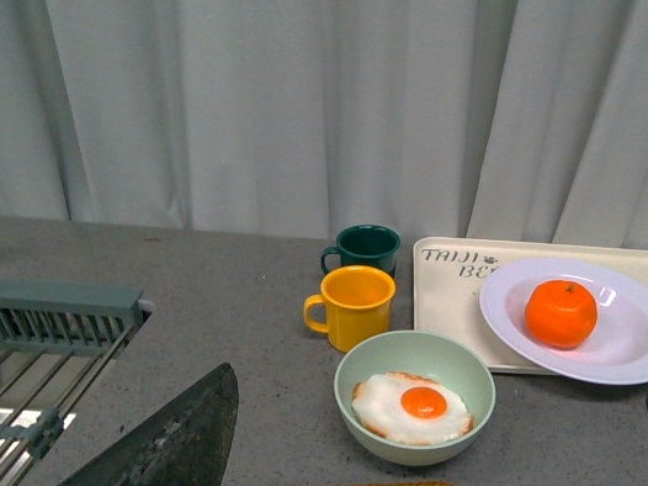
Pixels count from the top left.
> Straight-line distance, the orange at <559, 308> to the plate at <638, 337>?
~12.9 cm
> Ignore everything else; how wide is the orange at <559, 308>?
~7.3 cm
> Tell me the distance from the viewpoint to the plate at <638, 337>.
~56.5 cm
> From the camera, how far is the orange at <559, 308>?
~50.8 cm
